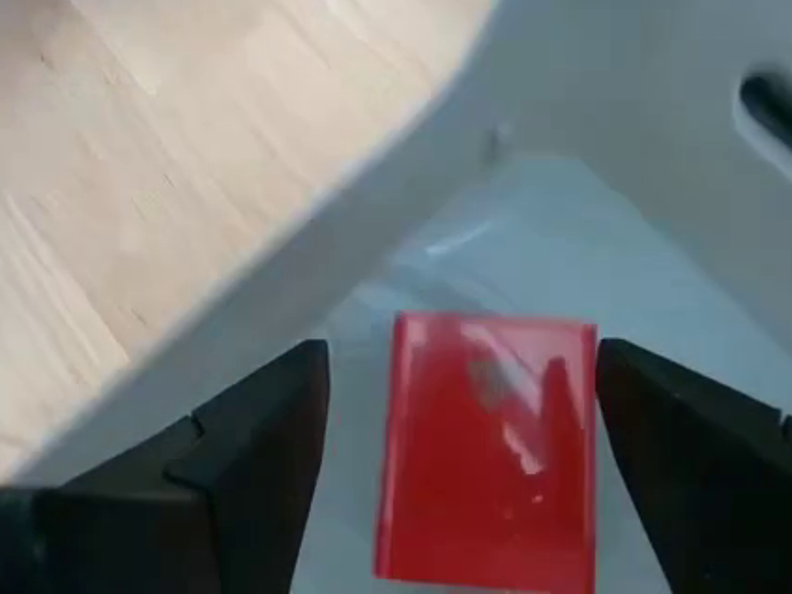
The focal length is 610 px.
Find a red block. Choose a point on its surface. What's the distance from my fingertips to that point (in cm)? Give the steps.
Where the fingertips would meet: at (461, 362), depth ≈ 10.9 cm
Red block: at (485, 450), depth ≈ 11.4 cm
Ahead = object depth - fingertip depth = 11.4 - 10.9 = 0.5 cm
Right of the fingertips ≈ 0.5 cm
Down from the fingertips ≈ 1.8 cm
Distance = sqrt(ahead^2 + right^2 + down^2) = sqrt(0.5^2 + 0.5^2 + 1.8^2) = 1.9 cm
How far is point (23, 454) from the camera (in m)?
0.159
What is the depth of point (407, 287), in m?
0.161
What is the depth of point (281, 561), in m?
0.080
